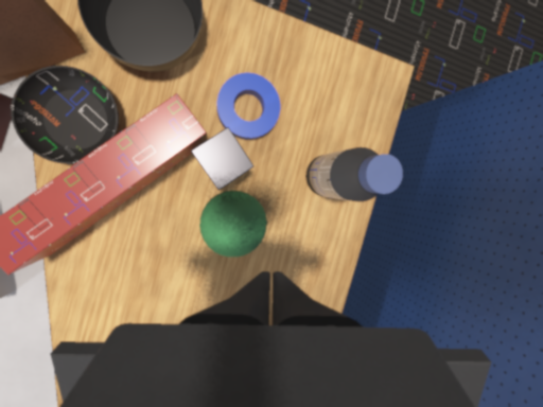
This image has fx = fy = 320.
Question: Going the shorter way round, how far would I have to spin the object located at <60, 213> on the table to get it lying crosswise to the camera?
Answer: 37°

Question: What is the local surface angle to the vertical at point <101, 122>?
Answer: 89°

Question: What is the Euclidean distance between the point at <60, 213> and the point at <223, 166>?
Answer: 14 centimetres

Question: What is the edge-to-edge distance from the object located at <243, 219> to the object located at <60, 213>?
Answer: 5 centimetres

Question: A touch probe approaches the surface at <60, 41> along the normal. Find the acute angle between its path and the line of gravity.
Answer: 90°

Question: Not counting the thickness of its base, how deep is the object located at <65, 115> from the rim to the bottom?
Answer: 2 centimetres

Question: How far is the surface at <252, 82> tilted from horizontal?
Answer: 0°

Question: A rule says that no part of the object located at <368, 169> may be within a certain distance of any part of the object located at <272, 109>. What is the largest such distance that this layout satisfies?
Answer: 6 centimetres

